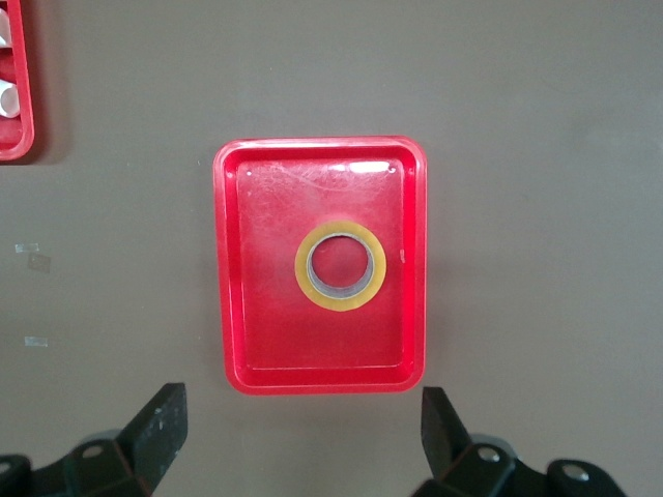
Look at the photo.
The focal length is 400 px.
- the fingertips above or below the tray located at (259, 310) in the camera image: below
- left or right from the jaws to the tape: right
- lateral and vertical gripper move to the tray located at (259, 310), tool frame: left: 3.5 inches / down: 2.6 inches
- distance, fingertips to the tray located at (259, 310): 15.7 inches
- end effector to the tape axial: 15.0 inches
